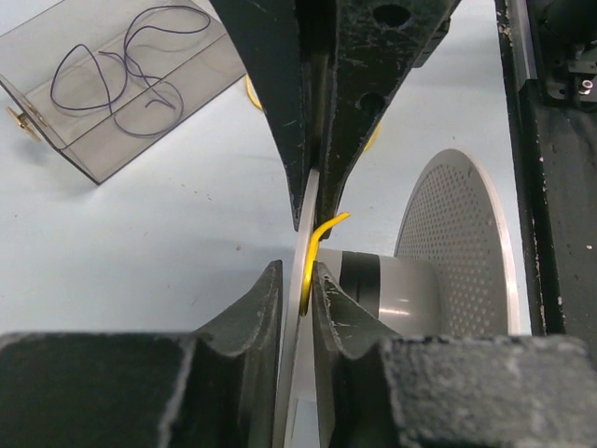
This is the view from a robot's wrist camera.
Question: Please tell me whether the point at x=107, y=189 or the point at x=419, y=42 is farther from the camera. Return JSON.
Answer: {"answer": "point at x=107, y=189"}

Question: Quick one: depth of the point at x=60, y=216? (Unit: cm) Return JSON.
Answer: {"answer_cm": 33.9}

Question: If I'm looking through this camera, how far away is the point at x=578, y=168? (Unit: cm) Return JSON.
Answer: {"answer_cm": 34.1}

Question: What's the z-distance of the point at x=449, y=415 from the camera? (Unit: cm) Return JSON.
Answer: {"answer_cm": 3.0}

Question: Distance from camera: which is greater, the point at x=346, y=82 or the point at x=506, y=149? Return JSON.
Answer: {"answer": "point at x=506, y=149"}

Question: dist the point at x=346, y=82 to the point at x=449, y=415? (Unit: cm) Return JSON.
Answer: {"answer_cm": 8.8}

